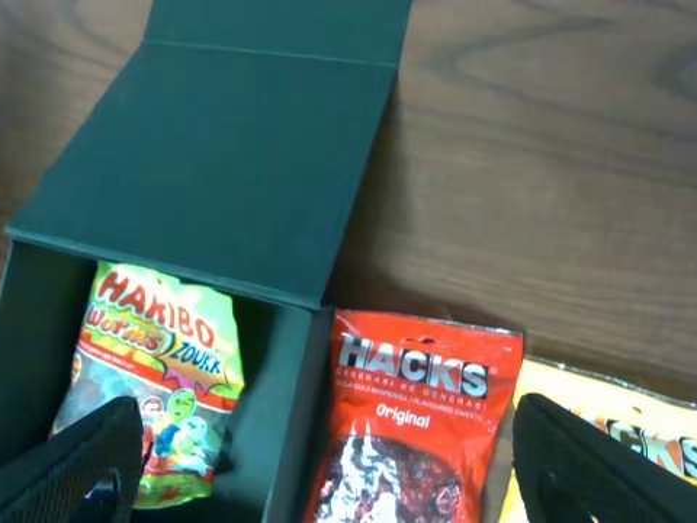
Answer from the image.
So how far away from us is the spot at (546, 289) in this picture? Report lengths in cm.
29.6 centimeters
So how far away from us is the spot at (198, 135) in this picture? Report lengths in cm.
30.1 centimeters
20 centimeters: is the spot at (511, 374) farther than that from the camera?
yes
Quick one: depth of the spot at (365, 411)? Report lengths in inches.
11.0 inches
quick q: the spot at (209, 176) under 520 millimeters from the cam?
yes
